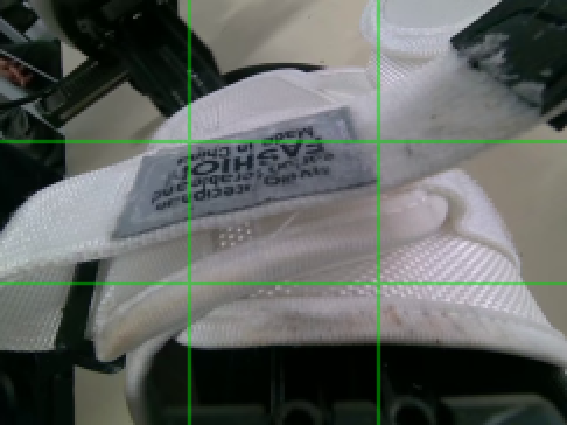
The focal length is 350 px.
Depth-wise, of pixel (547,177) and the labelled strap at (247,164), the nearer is the labelled strap at (247,164).
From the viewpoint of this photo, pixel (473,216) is 6.6 centimetres away.
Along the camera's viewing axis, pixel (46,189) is 7.3 centimetres out.
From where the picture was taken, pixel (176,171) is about 6.4 centimetres away.
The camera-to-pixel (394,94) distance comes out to 6.2 centimetres.
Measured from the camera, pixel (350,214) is 5.9 centimetres away.
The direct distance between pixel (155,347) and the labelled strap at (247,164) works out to 3.8 centimetres.
